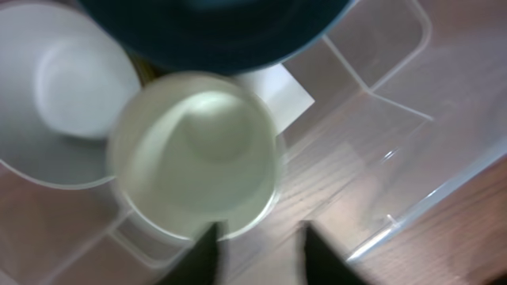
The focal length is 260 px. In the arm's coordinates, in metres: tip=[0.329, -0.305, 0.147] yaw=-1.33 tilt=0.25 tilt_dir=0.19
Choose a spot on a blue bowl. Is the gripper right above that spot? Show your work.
Blue bowl: pixel (226, 36)
Where the gripper would land: (252, 145)
Error right in the picture ~ -0.021 m
Error up in the picture ~ 0.091 m
Picture right, in the arm's axes = (cos(yaw), sin(yaw)) = (cos(-1.33), sin(-1.33)) = (0.238, -0.971)
Picture up, in the arm's axes = (-sin(yaw), cos(yaw)) = (0.971, 0.238)
Move = error right * picture right + error up * picture up = -0.021 * (0.238, -0.971) + 0.091 * (0.971, 0.238) = (0.083, 0.042) m
Target = tip + move = (0.329, -0.305) + (0.083, 0.042) = (0.412, -0.263) m
Length of the move = sqrt(0.083**2 + 0.042**2) = 0.093 m
Lined up (within 0.02 m)? 0.093 >= 0.02, so no
